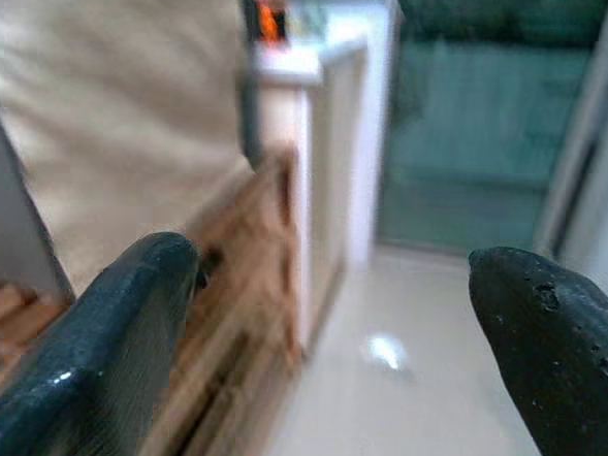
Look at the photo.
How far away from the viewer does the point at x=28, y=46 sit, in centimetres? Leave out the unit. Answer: 28.8
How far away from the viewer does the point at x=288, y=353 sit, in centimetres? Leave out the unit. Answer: 101.5
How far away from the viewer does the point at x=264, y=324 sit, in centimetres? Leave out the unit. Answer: 85.7
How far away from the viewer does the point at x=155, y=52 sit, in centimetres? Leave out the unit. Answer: 39.5
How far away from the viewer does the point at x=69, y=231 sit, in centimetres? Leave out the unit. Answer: 34.6
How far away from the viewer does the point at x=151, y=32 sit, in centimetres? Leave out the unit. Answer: 38.6
